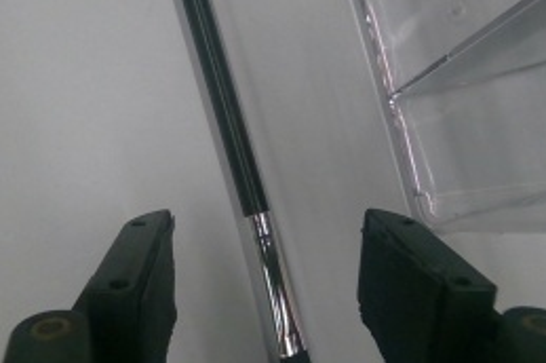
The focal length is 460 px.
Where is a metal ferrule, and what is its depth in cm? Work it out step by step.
Position in the image: (291, 345)
Edge pixels: (261, 215), (293, 354)
Size in pixels = √((293 − 261)² + (354 − 215)²) = 143 px
Real size ≈ 4.2 cm
Distance = focal length × real size / size in pixels = 460 × 4.2 / 143 = 13.5 cm
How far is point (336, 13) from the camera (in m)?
0.14
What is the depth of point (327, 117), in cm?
13.7
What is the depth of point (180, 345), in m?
0.13
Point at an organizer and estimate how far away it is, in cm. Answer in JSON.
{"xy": [521, 47], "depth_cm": 14.0}
